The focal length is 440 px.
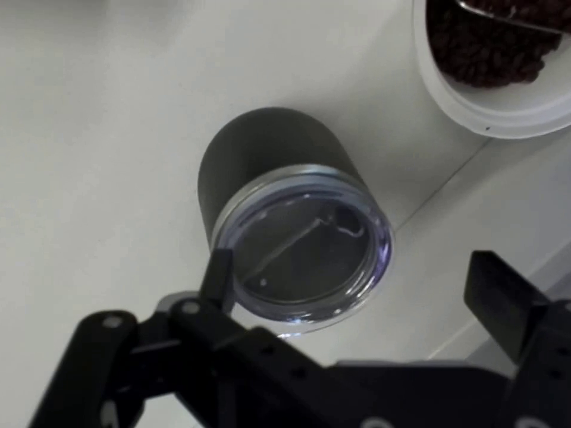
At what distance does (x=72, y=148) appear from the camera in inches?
10.34

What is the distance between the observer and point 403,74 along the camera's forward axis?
28.7 centimetres

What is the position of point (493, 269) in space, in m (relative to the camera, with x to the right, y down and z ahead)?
(0.067, 0.018, 0.144)

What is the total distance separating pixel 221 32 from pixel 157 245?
0.490 feet

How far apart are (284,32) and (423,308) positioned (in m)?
0.27

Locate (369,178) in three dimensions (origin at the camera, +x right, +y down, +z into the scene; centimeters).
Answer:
(6.0, -2.6, 31.9)

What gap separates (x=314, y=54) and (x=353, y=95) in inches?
1.47

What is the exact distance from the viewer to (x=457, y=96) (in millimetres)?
251

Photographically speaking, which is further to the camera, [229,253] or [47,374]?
[47,374]

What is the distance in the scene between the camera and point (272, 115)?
0.26 meters

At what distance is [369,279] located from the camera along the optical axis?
204mm

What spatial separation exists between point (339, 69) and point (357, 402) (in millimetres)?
236

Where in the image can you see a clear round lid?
[305, 249]

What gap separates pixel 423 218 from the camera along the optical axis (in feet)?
1.13

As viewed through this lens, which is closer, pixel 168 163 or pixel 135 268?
pixel 168 163

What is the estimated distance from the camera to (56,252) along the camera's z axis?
0.29m

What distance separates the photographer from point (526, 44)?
28.0cm
